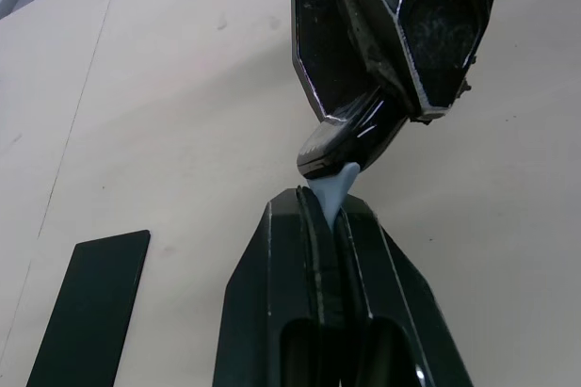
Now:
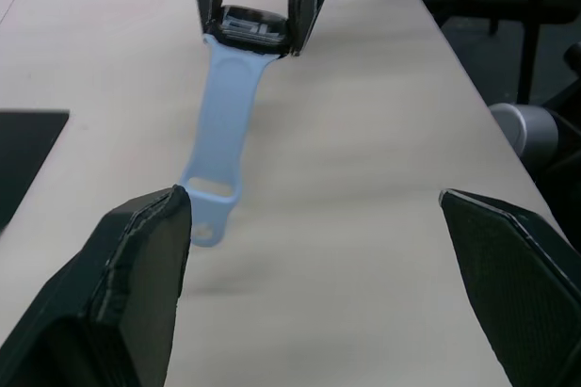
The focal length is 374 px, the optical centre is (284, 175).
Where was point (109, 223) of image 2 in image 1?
on the gripper
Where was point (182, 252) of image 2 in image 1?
on the gripper
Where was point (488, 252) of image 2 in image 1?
on the gripper
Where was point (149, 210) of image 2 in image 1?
on the gripper
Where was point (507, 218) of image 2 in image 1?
on the gripper
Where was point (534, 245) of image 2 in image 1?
on the gripper
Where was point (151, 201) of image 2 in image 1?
on the gripper
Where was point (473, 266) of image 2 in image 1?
on the gripper
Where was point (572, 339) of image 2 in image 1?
on the gripper
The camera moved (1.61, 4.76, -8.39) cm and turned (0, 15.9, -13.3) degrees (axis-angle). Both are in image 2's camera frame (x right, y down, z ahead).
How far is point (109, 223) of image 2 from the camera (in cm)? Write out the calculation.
Same point in image 1: it moves with the camera, so can't triangulate
Estimated depth ≈ 6.9 cm
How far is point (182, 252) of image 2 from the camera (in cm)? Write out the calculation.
Same point in image 1: it moves with the camera, so can't triangulate
Estimated depth ≈ 8.8 cm
